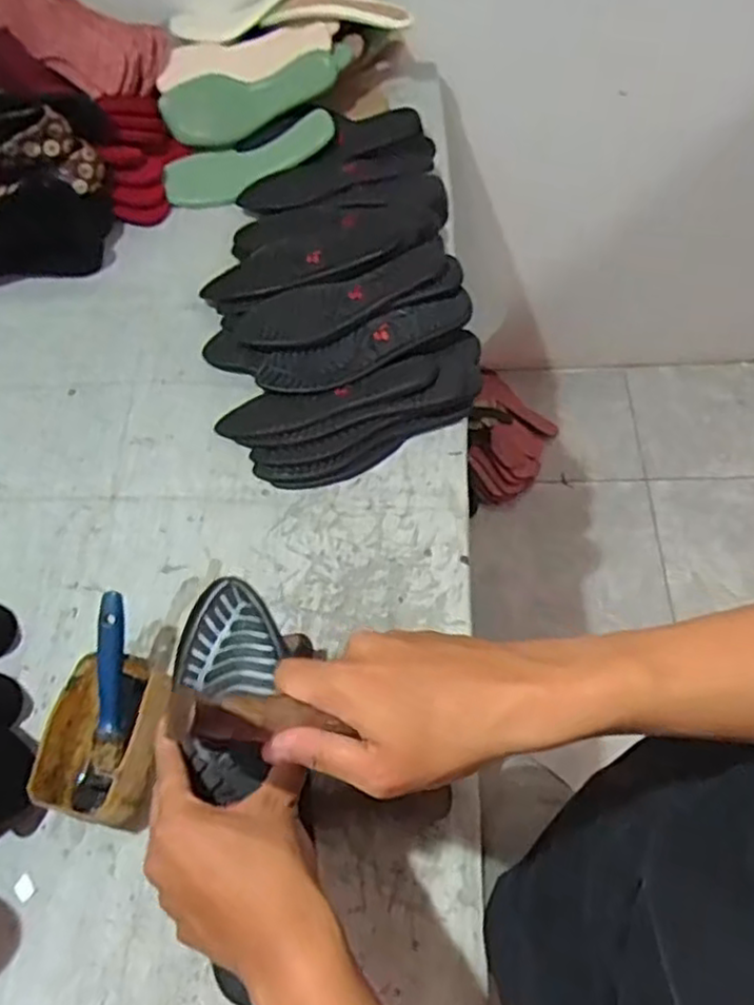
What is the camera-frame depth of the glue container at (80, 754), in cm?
60.7
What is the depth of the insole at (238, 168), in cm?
97.8
